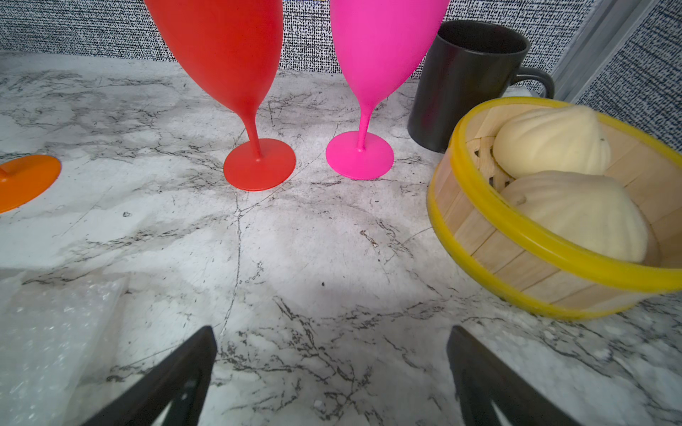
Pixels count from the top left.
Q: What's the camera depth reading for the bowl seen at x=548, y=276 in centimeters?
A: approx. 14.0 centimetres
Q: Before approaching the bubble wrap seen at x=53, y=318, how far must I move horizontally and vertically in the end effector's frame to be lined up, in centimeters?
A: left 19.2 centimetres and down 4.9 centimetres
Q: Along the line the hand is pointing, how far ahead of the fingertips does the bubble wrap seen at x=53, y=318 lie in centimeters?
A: approx. 5.0 centimetres
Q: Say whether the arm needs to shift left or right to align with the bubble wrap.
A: left
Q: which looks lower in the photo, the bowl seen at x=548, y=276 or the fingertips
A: the fingertips
